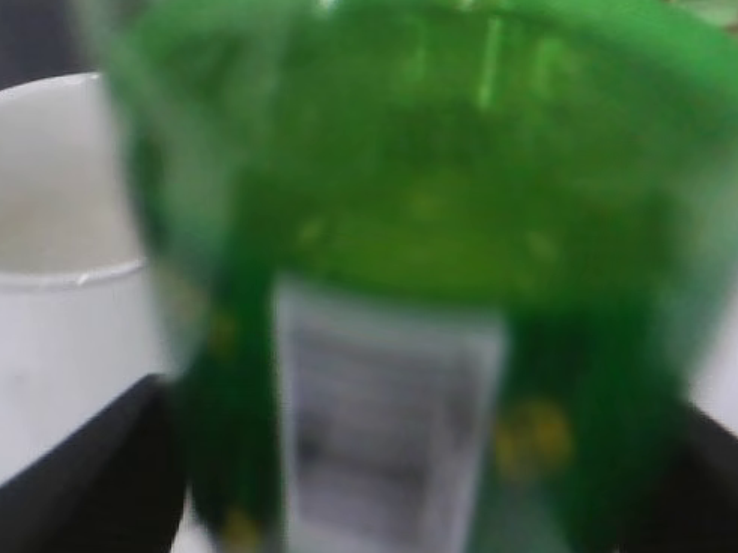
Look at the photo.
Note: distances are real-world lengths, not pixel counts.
| measured distance the spot at [167, 486] to the spot at [653, 462] | 7.0 cm |
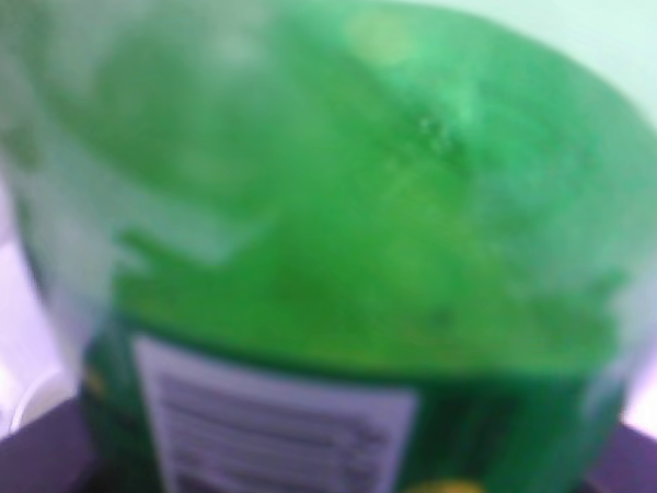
| measured distance the spot at [613, 492] to the spot at [103, 451] | 5.8 cm |
